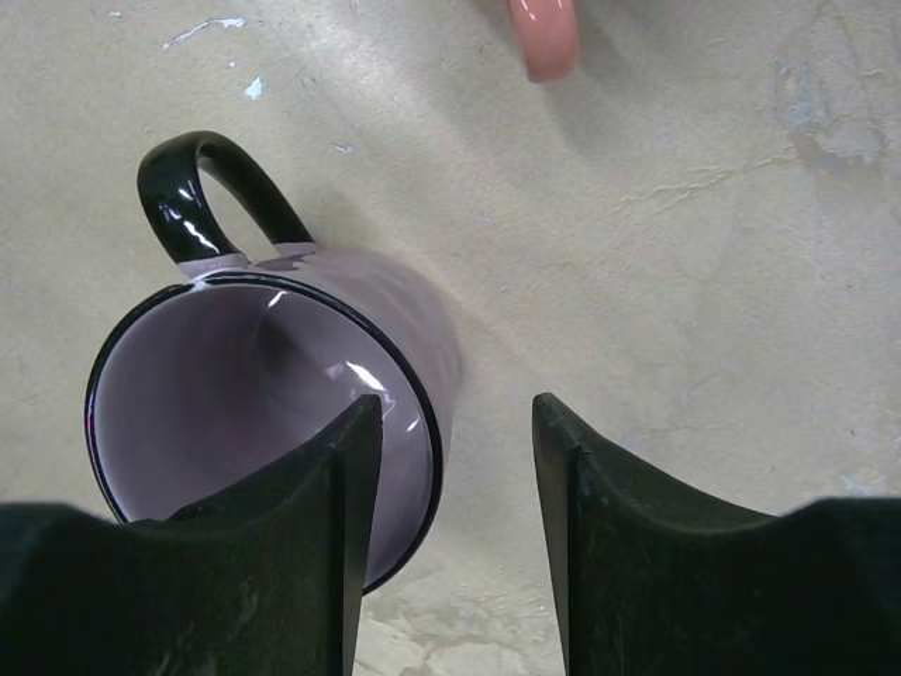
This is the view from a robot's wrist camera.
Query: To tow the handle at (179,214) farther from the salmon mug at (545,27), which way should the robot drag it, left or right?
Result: left
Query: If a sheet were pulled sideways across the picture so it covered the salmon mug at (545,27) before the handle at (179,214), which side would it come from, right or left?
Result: right
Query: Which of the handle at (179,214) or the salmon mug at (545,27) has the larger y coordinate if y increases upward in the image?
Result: the salmon mug
